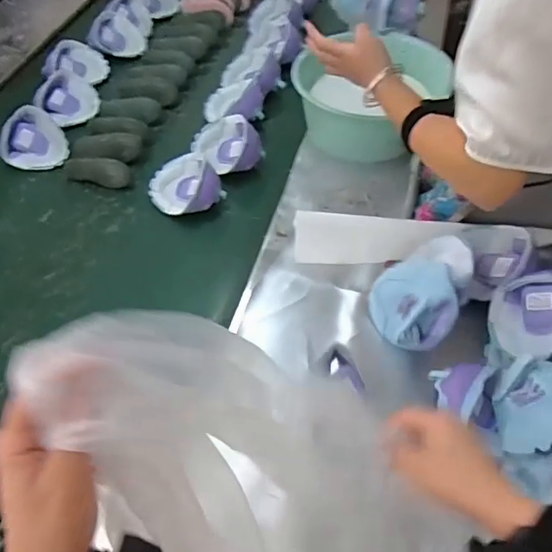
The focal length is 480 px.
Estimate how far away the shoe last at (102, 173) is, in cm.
97.9
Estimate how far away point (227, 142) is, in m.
0.95
